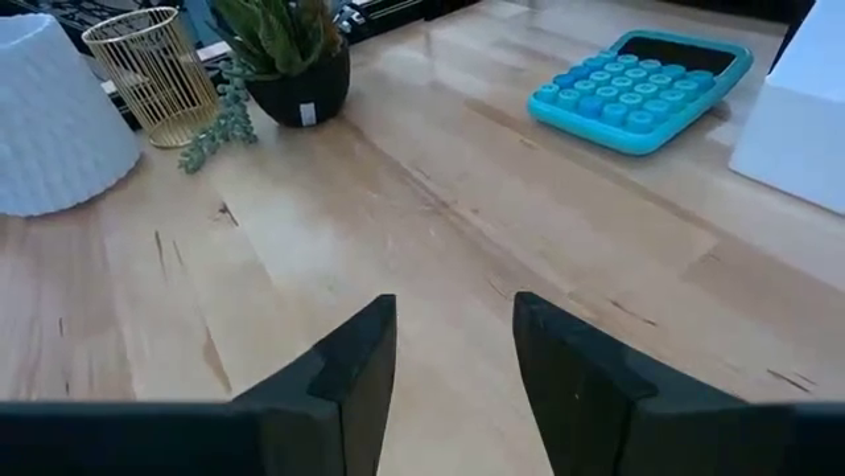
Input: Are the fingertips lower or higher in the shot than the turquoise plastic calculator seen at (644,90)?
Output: lower
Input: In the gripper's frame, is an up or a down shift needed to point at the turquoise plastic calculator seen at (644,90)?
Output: up
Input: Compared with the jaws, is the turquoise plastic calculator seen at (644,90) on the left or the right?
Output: right
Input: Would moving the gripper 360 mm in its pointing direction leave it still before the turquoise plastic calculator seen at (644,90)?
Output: no
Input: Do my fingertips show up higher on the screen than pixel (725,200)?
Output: no
